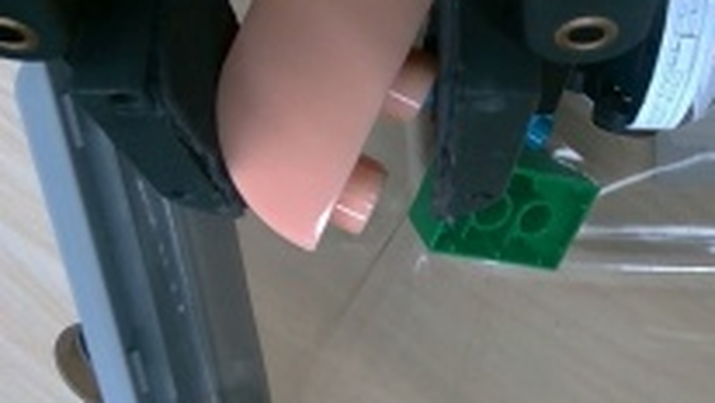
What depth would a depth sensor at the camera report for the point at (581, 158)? approx. 23.4 cm
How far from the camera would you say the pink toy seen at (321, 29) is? approx. 8.7 cm
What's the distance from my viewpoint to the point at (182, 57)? approx. 8.1 cm
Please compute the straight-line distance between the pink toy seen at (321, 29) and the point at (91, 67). approx. 2.6 cm
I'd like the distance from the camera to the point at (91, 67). approx. 7.6 cm
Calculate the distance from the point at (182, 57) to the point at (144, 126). approx. 0.8 cm
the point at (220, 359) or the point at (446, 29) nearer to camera the point at (446, 29)
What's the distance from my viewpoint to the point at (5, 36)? approx. 7.3 cm
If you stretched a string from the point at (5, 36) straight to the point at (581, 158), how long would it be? approx. 19.2 cm
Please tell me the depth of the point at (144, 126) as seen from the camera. approx. 8.2 cm
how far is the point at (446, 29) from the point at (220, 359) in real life approx. 8.7 cm
